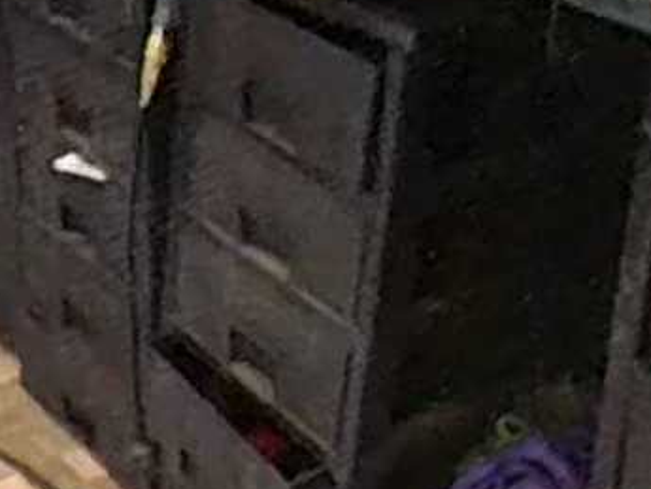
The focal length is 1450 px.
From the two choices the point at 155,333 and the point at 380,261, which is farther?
the point at 155,333

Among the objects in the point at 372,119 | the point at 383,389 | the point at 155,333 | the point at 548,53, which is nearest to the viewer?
the point at 548,53

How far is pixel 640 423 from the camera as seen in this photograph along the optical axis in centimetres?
112.0

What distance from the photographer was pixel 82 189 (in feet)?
5.689

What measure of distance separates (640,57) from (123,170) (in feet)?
2.555

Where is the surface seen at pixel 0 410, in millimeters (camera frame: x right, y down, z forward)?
(-458, 234, 2043)

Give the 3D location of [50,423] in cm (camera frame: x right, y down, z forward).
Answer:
(-38.0, 24.7, 200.3)

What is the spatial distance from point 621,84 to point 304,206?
1.508 ft

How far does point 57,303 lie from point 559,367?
80.4 centimetres

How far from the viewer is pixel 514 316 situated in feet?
4.349

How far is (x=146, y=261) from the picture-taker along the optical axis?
1676 mm

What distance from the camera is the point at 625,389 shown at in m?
1.140

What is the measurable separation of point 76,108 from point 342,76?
0.518 meters

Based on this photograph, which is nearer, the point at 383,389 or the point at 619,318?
the point at 619,318

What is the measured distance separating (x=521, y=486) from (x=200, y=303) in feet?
1.407

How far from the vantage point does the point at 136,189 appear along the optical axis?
165.4 cm

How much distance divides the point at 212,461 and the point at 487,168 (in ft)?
1.855

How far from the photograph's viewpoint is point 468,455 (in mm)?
1447

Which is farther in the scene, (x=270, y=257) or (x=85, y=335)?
(x=85, y=335)

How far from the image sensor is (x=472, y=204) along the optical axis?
4.218 ft

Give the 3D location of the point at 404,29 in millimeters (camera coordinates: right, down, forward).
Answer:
(70, -189, 1262)

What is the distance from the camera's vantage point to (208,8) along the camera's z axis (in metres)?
1.469

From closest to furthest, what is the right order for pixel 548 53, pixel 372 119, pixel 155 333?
pixel 548 53 → pixel 372 119 → pixel 155 333
